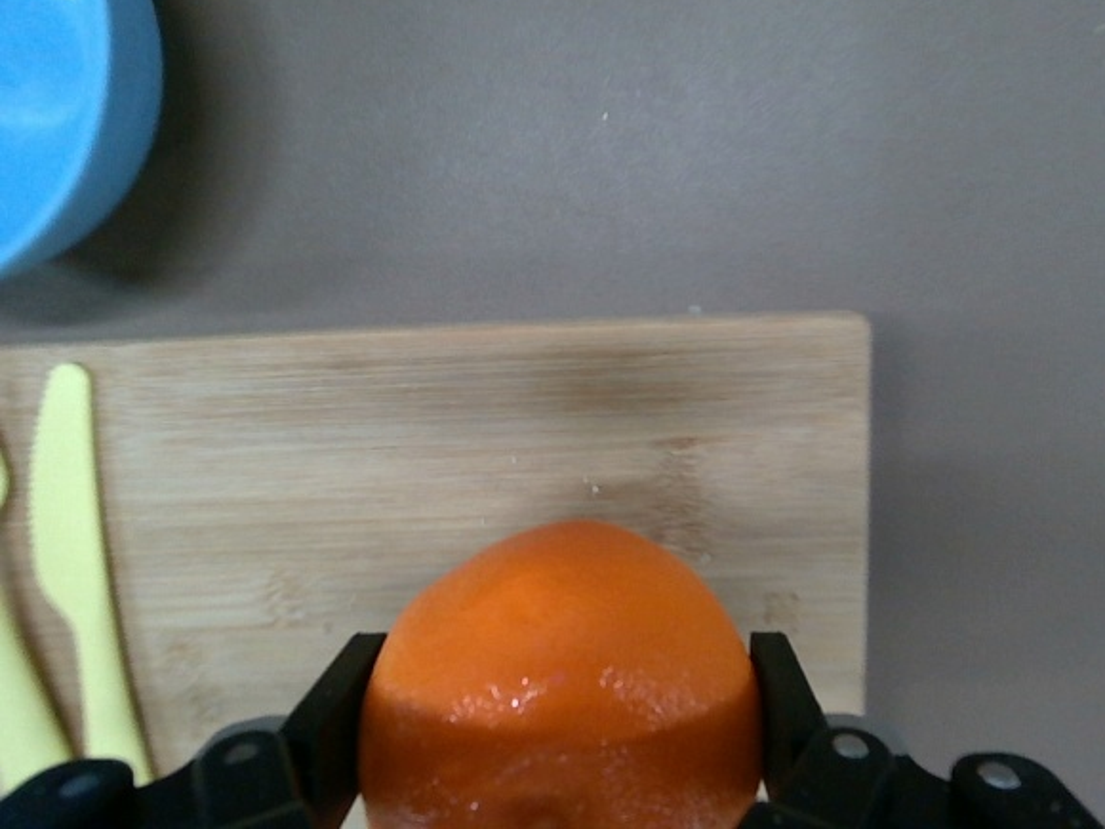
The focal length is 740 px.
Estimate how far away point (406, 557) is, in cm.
22.6
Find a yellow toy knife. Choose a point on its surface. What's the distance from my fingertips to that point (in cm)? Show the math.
Where the fingertips would meet: pixel (569, 659), depth ≈ 16.4 cm
Yellow toy knife: pixel (67, 544), depth ≈ 22.1 cm
Forward = object depth - fingertip depth = 22.1 - 16.4 = 5.7 cm
Right of the fingertips ≈ -15.5 cm
Down from the fingertips ≈ -1.3 cm
Distance = √(forward² + right² + down²) = √(5.7² + (-15.5)² + (-1.3)²) = 16.6 cm
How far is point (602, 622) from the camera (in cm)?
12.8
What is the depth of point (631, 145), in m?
0.22
